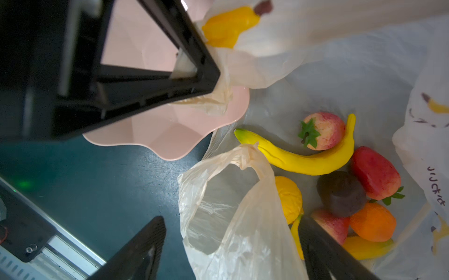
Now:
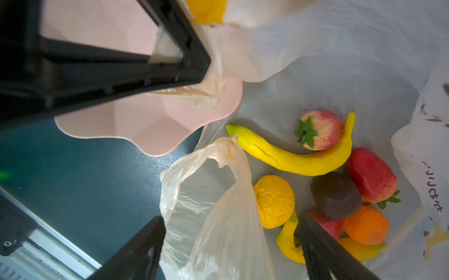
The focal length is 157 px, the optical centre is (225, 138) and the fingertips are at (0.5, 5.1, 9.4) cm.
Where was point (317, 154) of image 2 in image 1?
[321, 154]
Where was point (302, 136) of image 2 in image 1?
[306, 137]
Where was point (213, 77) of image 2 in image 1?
[222, 87]
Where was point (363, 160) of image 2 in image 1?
[366, 159]
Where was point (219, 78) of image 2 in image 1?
[227, 87]
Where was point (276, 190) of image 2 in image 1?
[284, 189]
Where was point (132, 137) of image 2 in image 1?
[149, 143]
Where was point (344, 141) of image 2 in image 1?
[346, 141]
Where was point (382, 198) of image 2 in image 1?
[387, 195]
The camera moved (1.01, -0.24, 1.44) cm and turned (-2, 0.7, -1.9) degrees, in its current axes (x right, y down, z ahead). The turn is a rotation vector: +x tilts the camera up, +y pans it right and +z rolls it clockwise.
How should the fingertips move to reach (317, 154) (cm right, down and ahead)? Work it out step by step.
Match in image 1: (321, 154)
Lens distortion: small
Without the rotation = (321, 154) rotated by (2, -0.7, 1.9) degrees = (318, 151)
Parallax in y = 151 - 154 = -3 px, too small to triangulate
Depth by eye ≈ 23.7 cm
Right of the camera = (x - centre x) * depth / focal length = (317 - 225) * 23.7 / 157 = 13.9 cm
Down from the camera = (y - centre y) * depth / focal length = (154 - 138) * 23.7 / 157 = 2.4 cm
From the fingertips = (right, down, depth) - fingertips = (13.9, 2.4, 23.7) - (0.5, 5.1, 9.4) = (13.4, -2.7, 14.3) cm
Between the fingers? no
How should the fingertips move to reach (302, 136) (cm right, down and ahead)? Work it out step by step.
Match in image 1: (306, 137)
Lens distortion: small
Without the rotation = (306, 137) rotated by (2, -0.7, 1.9) degrees = (304, 134)
Parallax in x = 304 - 302 = 2 px, too small to triangulate
Depth by eye ≈ 23.3 cm
Right of the camera = (x - centre x) * depth / focal length = (302 - 225) * 23.3 / 157 = 11.4 cm
Down from the camera = (y - centre y) * depth / focal length = (136 - 138) * 23.3 / 157 = -0.3 cm
From the fingertips = (right, down, depth) - fingertips = (11.4, -0.3, 23.3) - (0.5, 5.1, 9.4) = (10.9, -5.4, 13.9) cm
Between the fingers? no
